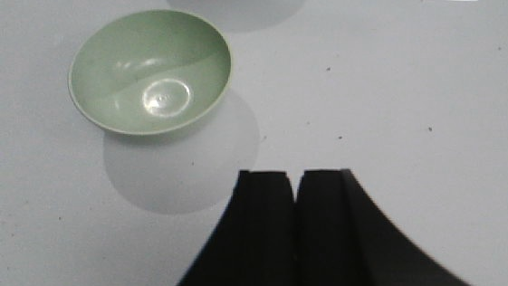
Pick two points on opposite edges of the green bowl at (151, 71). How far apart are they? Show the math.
True size ≈ 13.6 cm
Edge pixels: (68, 83), (230, 63)
Size in pixels = √((230 − 68)² + (83 − 63)²) = 163 px
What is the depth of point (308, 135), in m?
0.418
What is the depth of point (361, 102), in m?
0.443
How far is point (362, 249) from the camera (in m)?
0.081
